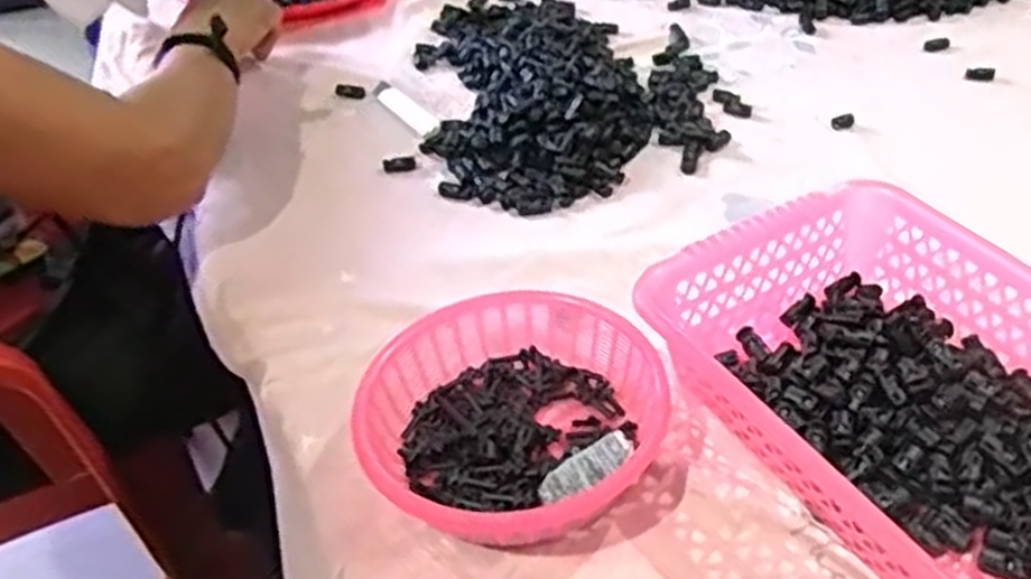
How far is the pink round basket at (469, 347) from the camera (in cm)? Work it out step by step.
Endpoints: (351, 413), (672, 413)
Physical size ≈ 18.5 cm
Apparent size = 672 - 351 = 321 px
Focal length ≈ 880 px
Depth = focal length × physical size / apparent size = 880 × 18.5 / 321 = 50.7 cm
